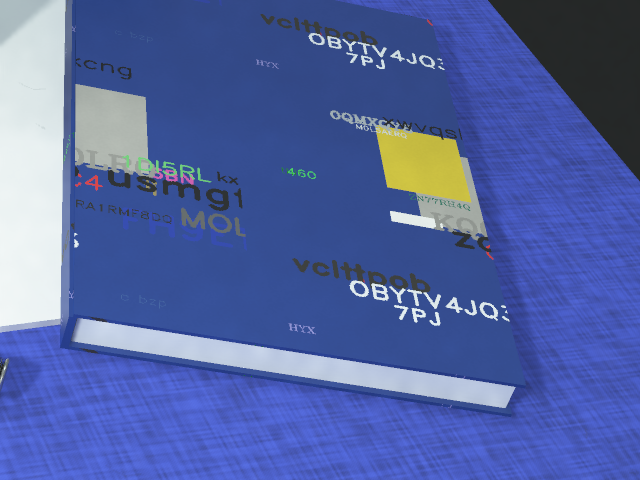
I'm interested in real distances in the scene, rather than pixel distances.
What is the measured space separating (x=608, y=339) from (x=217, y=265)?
12.1 centimetres

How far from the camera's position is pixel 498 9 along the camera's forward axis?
2157 mm

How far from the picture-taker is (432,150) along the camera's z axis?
56.4 cm

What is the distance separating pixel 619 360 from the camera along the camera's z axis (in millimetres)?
534

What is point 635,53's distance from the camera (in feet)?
7.12

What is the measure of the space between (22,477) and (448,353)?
0.12 meters

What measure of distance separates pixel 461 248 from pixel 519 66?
13.5cm

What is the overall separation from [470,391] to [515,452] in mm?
19

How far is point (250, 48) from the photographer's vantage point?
1.897ft

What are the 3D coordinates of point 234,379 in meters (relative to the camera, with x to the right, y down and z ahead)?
(-0.022, 0.035, 0.480)

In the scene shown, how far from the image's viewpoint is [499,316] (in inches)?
20.08

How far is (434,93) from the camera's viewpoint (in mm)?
589

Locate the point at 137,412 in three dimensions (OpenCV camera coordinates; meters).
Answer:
(-0.044, 0.042, 0.460)

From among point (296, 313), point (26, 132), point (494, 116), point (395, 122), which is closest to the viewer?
point (296, 313)

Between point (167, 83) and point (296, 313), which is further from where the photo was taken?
point (167, 83)

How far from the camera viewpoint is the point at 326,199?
52.8cm

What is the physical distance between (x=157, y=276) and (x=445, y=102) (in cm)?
14.3

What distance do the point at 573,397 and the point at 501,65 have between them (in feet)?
0.54

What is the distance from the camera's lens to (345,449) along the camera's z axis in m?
0.47

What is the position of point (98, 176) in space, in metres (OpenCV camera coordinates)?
(-0.059, -0.017, 0.506)

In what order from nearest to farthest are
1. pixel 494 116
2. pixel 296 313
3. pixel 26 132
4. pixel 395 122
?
pixel 296 313
pixel 26 132
pixel 395 122
pixel 494 116

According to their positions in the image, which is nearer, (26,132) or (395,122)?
(26,132)

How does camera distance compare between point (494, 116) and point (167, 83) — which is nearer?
point (167, 83)
